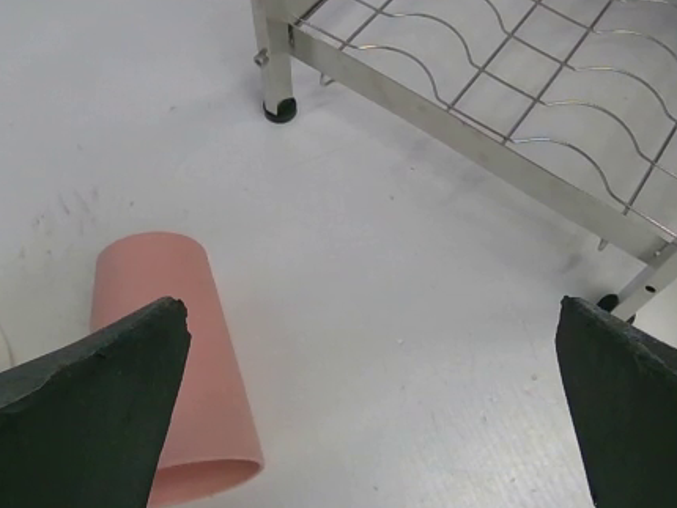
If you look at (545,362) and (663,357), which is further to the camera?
(545,362)

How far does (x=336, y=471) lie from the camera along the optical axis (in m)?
0.343

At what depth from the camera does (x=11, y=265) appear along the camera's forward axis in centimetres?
39.5

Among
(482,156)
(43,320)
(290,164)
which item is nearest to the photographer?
(482,156)

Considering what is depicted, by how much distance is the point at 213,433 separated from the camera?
0.282m

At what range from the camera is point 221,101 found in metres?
0.442

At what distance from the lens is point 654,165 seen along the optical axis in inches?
16.13

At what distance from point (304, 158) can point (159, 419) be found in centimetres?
30.6

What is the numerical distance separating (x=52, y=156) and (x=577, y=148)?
36.0cm

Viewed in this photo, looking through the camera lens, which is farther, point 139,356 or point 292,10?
point 292,10

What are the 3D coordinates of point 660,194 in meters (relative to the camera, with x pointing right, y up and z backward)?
(0.220, 0.041, -0.407)

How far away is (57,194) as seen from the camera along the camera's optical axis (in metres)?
0.415

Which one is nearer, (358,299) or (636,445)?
(636,445)

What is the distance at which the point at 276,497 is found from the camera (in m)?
0.338

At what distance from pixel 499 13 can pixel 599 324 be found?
41.3 centimetres

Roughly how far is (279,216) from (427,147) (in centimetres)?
11.3

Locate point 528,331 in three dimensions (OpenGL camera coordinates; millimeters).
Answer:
(116, -47, -371)

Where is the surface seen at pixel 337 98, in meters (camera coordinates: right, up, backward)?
(0.000, 0.112, -0.442)

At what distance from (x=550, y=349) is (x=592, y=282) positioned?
0.055 meters

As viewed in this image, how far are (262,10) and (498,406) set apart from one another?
0.859ft

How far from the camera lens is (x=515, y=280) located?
384mm

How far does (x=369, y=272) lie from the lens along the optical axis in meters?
0.388

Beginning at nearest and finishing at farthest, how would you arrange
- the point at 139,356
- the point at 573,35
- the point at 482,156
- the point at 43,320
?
the point at 139,356 < the point at 482,156 < the point at 43,320 < the point at 573,35
